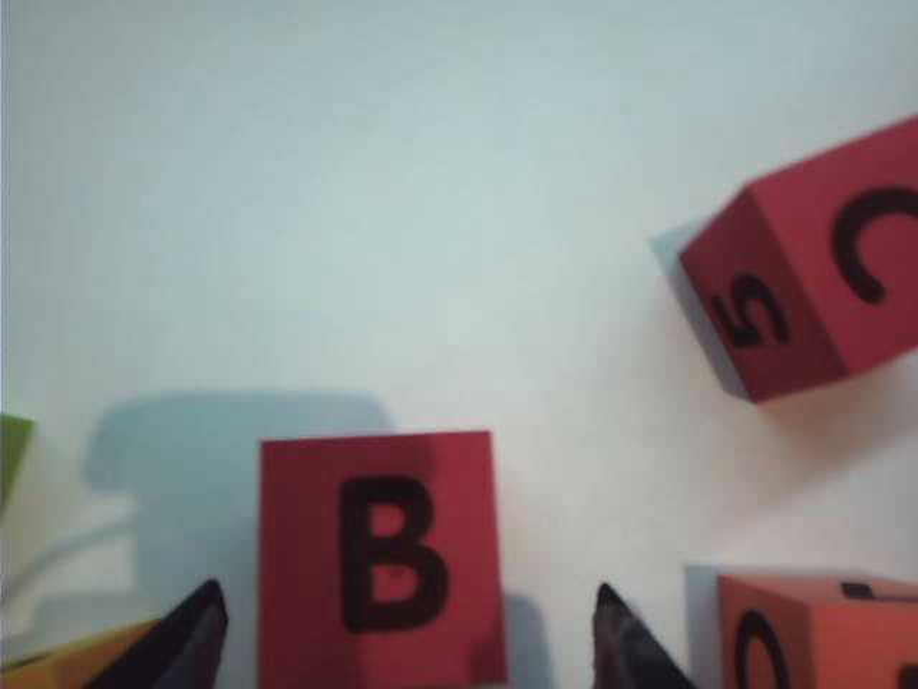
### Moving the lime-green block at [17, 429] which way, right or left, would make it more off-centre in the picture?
left

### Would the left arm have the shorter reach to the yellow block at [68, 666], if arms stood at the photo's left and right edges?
yes

